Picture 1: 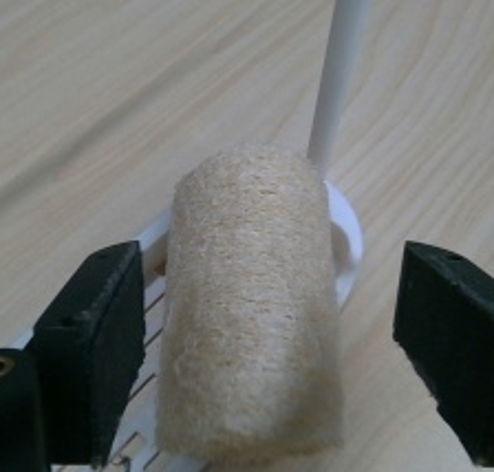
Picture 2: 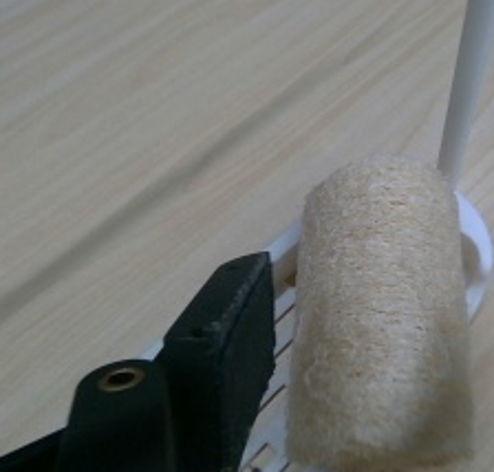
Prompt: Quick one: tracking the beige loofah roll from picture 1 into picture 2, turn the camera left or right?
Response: right

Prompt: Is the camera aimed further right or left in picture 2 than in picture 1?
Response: left

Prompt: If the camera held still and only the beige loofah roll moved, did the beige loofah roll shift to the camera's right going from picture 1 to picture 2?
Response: yes

